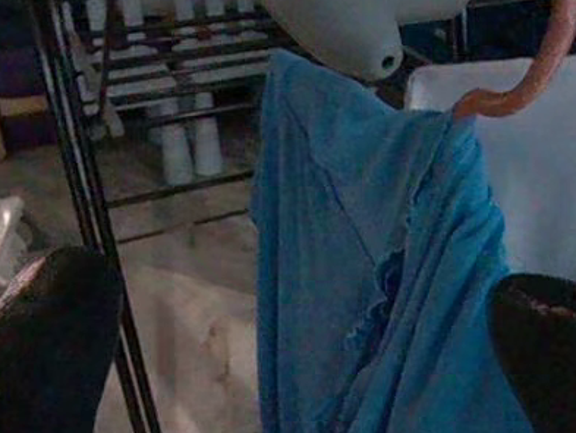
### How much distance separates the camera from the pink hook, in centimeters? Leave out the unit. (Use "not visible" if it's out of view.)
17.2

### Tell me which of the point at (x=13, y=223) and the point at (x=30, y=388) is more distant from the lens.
point at (x=13, y=223)

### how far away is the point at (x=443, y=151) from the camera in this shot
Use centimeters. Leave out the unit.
23.5

